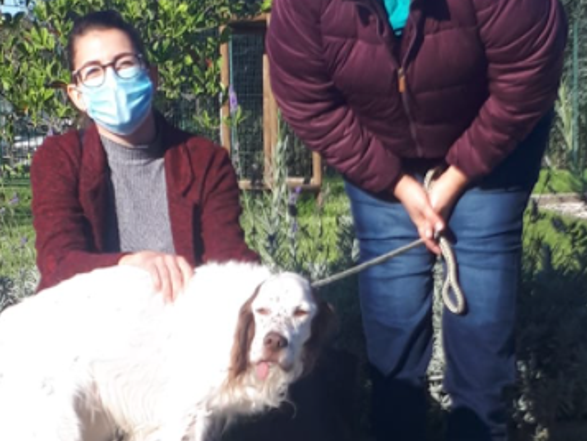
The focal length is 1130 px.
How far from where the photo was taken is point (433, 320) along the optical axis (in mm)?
4475

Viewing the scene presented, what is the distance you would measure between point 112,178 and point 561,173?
10.7ft

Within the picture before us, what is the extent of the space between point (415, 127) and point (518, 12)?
1.87 feet

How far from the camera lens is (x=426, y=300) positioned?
4.09 metres

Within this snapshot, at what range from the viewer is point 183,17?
6551 millimetres

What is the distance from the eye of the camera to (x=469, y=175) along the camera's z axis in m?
3.83

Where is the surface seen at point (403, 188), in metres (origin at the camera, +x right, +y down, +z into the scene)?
(0.39, -0.11, 3.95)

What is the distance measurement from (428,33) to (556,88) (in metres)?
0.52

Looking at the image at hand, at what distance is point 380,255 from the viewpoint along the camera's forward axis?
163 inches

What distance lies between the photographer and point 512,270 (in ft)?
13.0

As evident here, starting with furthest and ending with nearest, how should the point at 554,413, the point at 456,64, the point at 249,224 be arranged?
the point at 249,224 > the point at 554,413 > the point at 456,64

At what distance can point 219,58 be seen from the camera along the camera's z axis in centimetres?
729

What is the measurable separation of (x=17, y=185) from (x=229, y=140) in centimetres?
163

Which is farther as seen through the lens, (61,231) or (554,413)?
(554,413)

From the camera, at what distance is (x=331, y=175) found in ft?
38.3

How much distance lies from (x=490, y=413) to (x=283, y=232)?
5.05 feet

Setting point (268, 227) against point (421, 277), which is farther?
point (268, 227)

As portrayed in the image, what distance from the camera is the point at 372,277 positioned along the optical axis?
413 cm

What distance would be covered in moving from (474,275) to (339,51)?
3.03 feet

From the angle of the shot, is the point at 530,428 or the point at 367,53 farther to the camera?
the point at 530,428

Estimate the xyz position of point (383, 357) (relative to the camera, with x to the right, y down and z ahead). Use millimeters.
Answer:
(334, 506, 4146)

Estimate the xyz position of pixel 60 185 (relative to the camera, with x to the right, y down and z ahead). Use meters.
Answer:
(-0.79, -0.12, 3.90)

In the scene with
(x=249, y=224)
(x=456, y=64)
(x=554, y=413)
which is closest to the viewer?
(x=456, y=64)
